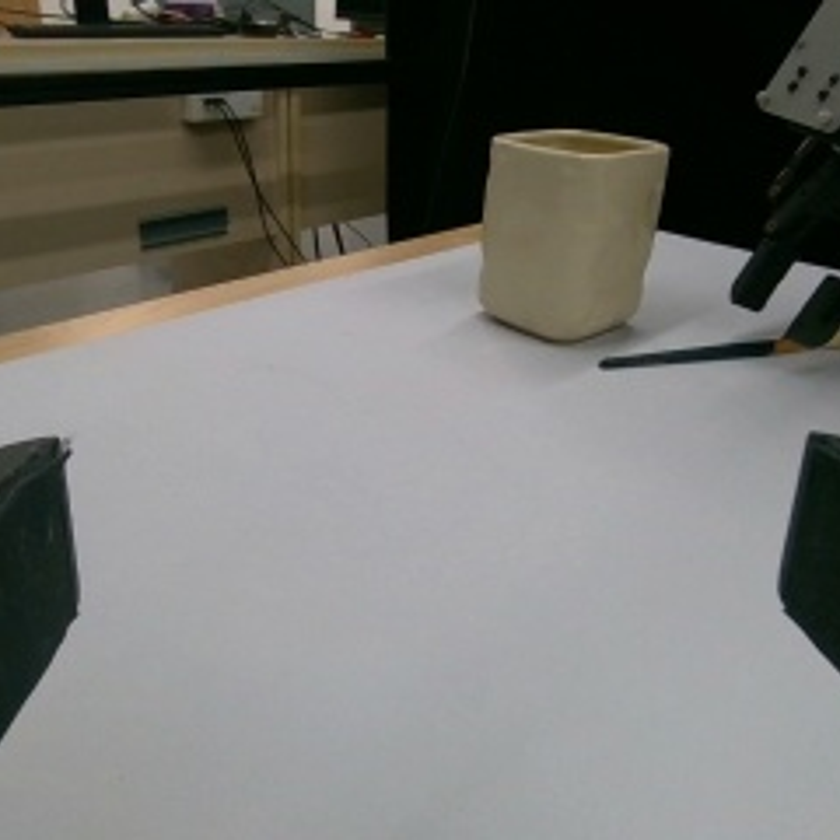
Looking at the picture, what's the actual width of the cup at <572, 229>?
=> To fit around the cup at <572, 229>, the fingers should spread 9.9 centimetres.
What is the Euclidean distance between the brush at <698, 355> and the cup at <572, 229>?
=> Measured in 3D, the distance from the brush at <698, 355> to the cup at <572, 229> is 10.4 centimetres.
